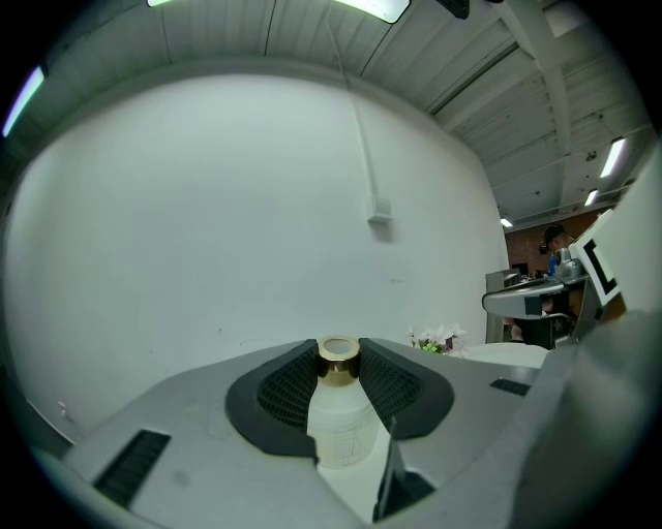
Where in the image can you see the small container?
[339, 418]

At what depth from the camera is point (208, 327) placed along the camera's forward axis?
1.071 ft

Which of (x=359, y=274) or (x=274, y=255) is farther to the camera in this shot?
(x=359, y=274)

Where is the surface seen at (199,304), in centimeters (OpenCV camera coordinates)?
(-35.0, 10.4, 32.6)

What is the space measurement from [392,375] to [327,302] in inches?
15.07

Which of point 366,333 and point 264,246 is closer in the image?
point 264,246

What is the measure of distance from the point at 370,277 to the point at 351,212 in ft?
0.758

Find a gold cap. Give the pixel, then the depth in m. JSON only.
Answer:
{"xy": [337, 358], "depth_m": 0.095}

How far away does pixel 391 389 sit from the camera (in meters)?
0.070

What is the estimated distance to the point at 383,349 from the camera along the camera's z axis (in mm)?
89

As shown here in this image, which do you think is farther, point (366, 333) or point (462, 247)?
point (462, 247)

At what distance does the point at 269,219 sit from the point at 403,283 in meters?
0.512

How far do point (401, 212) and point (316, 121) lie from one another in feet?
1.760

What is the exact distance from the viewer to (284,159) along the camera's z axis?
455 millimetres

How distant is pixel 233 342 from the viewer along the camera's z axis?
1.126ft

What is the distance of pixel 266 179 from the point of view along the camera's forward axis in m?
0.427

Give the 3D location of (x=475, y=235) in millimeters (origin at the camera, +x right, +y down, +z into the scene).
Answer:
(1004, -209, 872)

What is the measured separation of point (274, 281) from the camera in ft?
1.325

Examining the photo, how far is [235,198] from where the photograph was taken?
389 mm
